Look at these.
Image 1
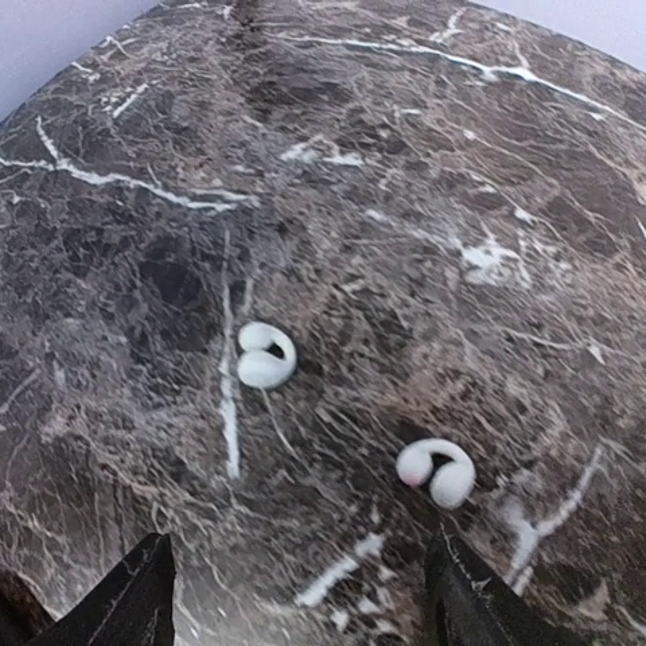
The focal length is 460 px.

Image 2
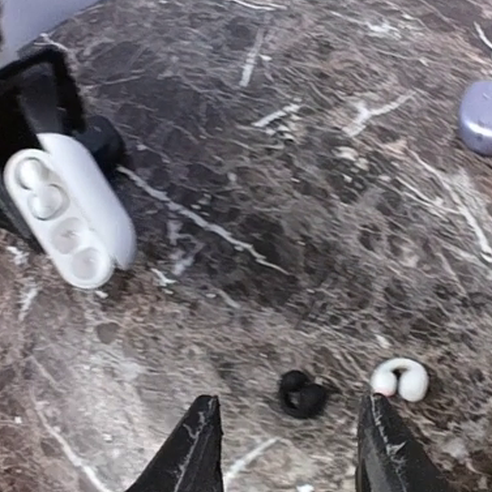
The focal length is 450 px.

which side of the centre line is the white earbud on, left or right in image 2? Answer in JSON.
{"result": "right"}
